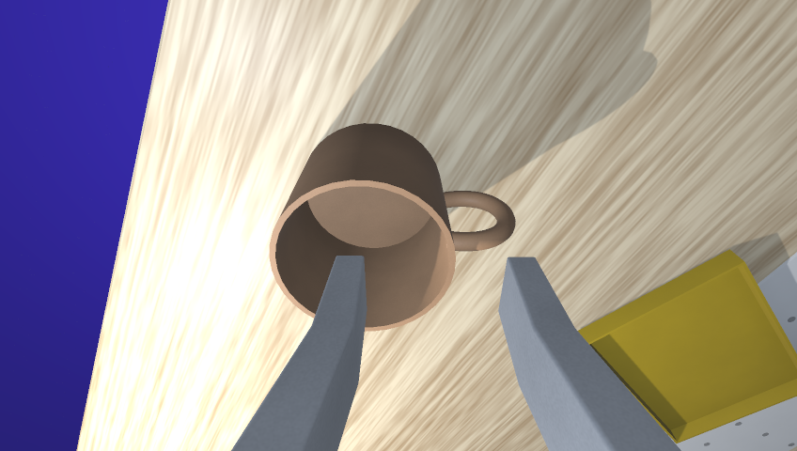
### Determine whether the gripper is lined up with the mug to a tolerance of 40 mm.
nope

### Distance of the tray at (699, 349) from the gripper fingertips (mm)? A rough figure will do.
approximately 326 mm

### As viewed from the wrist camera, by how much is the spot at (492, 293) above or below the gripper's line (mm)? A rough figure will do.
down by 124 mm

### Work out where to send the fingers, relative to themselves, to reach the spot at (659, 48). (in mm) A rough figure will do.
right by 130 mm; up by 52 mm; forward by 142 mm

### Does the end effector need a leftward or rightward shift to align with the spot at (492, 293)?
right

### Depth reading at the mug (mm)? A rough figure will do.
approximately 281 mm

